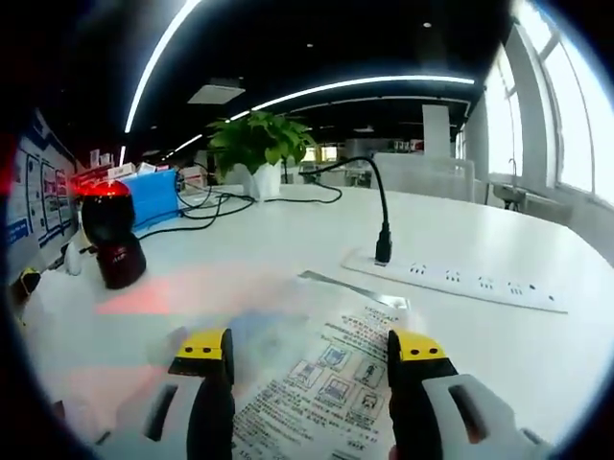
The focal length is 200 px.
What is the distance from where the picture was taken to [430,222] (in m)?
0.355

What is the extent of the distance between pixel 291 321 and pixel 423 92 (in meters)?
4.979

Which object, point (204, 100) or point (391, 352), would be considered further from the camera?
point (204, 100)

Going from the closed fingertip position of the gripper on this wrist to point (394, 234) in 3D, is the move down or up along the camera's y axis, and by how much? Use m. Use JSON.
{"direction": "up", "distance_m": 0.059}

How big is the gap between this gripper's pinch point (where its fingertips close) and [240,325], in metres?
0.070

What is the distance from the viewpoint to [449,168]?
0.658 metres

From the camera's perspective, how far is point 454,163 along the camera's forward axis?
643 mm

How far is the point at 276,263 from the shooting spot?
0.236 m

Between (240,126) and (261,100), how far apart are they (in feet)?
14.414

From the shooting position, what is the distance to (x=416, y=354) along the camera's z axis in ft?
0.250

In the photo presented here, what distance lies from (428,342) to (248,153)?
63.6 cm

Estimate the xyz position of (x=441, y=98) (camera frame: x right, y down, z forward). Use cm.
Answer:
(276.1, -312.5, 315.6)

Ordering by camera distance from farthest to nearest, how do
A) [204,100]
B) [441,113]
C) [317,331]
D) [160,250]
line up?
[441,113], [204,100], [160,250], [317,331]

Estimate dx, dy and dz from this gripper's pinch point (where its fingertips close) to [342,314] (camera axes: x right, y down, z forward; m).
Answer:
(0.006, 0.001, 0.012)

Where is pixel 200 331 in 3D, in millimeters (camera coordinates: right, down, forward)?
(-95, 75, 129)

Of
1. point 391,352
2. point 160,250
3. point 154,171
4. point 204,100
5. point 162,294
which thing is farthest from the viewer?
point 204,100

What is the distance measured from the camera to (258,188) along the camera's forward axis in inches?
25.54

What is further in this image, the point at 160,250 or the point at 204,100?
the point at 204,100

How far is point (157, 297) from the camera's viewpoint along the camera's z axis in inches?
6.39

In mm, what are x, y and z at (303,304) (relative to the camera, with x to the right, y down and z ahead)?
(-12, 52, 151)

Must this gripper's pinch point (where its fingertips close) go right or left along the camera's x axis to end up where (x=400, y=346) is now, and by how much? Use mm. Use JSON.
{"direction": "right", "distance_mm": 28}

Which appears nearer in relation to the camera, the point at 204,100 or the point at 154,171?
the point at 154,171

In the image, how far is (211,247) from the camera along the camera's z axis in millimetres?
285

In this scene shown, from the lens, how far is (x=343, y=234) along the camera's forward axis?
1.033 feet

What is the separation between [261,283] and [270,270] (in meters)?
0.026

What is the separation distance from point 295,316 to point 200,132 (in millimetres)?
6279

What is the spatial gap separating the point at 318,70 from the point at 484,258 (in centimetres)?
388.1
